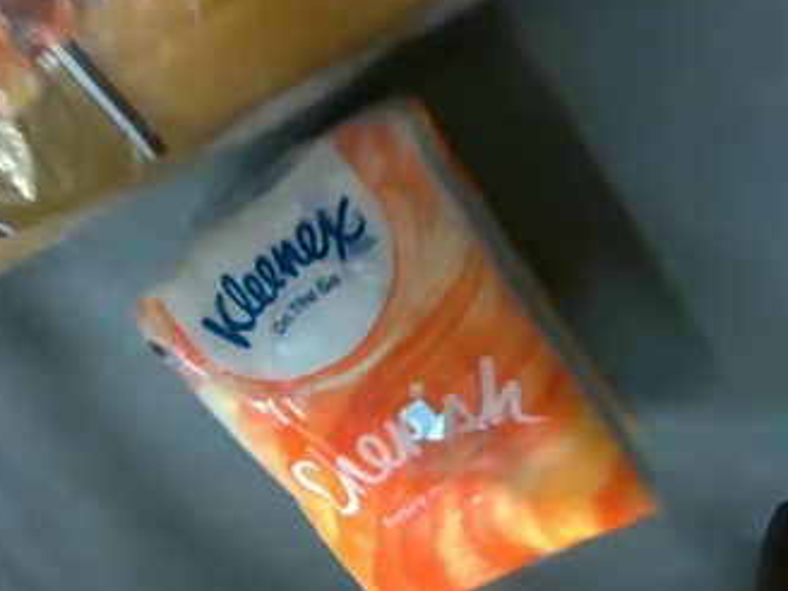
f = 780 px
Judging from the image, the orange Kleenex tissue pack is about 73mm long.
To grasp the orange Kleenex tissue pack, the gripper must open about 51mm.
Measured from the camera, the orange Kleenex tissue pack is 120mm away.
